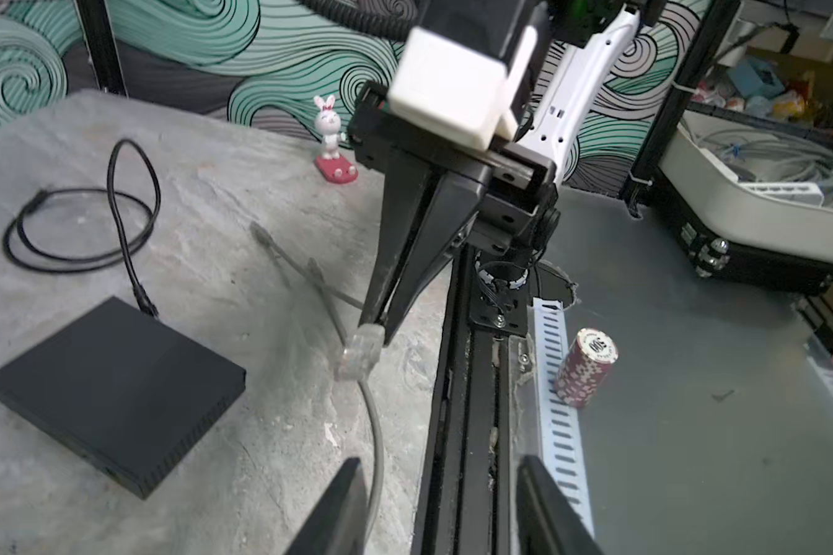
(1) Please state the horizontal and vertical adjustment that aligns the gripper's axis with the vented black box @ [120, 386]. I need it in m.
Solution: left: 0.25 metres and down: 0.17 metres
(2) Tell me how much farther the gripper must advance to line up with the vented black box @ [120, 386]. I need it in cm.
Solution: about 19 centimetres
